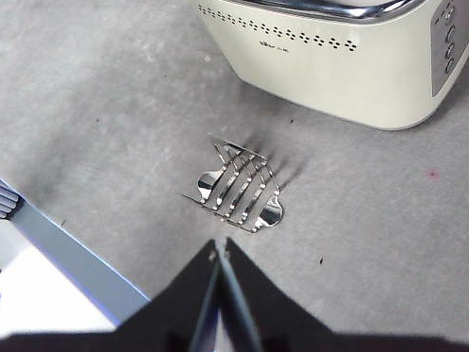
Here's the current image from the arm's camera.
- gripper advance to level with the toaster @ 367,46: 22.0 cm
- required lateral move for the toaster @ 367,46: Right
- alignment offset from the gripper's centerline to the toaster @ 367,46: Right: 10.7 cm, then up: 4.1 cm
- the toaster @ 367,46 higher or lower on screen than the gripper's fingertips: Higher
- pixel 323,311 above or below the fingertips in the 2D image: Below
